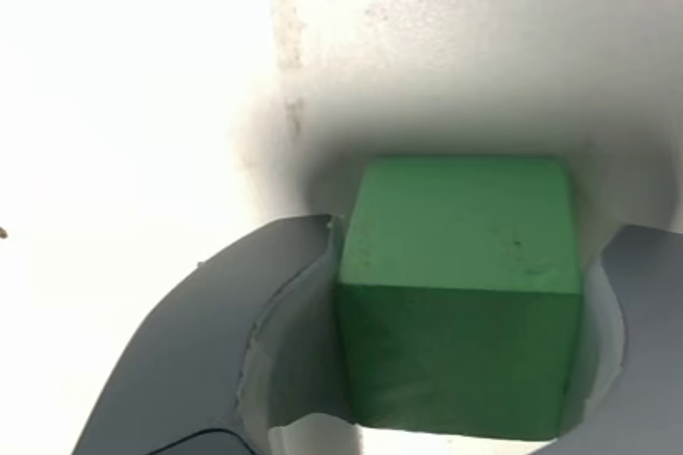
i wonder if the green block near (458, 274) is wider than 6 centimeters Answer: No
Find the depth of the green block near (458, 274). (Unit: centimetres) Just the number. Answer: 10.2
